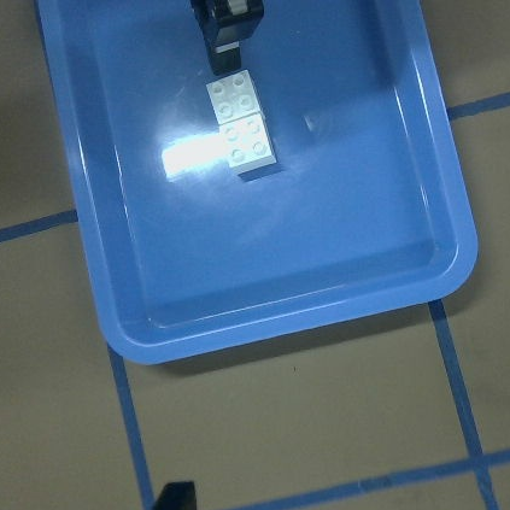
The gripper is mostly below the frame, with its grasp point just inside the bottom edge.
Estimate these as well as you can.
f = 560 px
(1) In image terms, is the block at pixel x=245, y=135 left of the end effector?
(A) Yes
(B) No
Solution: A
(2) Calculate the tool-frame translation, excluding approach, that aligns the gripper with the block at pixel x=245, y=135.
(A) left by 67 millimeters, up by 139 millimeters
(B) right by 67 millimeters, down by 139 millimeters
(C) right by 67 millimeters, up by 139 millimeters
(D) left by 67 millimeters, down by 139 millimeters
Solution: A
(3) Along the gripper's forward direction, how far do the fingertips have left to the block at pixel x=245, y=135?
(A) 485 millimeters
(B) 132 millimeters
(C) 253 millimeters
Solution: C
